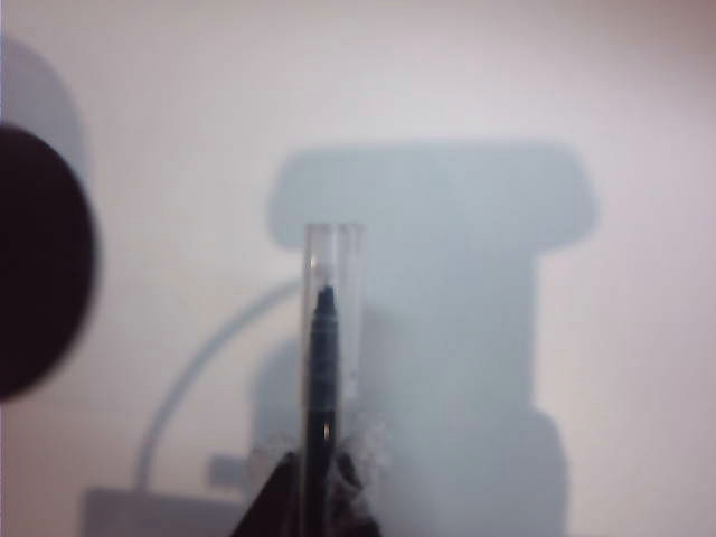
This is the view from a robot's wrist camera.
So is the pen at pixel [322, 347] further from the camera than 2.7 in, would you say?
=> Yes
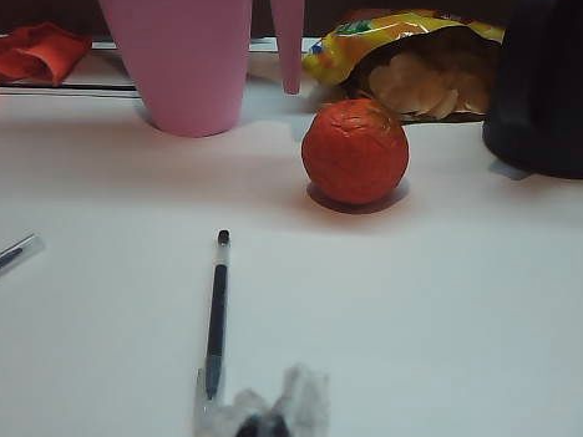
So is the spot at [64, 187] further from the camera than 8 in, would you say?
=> Yes
